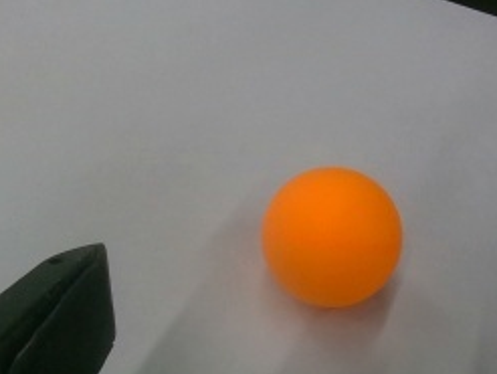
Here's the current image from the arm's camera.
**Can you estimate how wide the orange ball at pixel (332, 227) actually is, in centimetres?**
About 3.7 cm

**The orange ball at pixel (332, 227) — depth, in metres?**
About 0.111 m

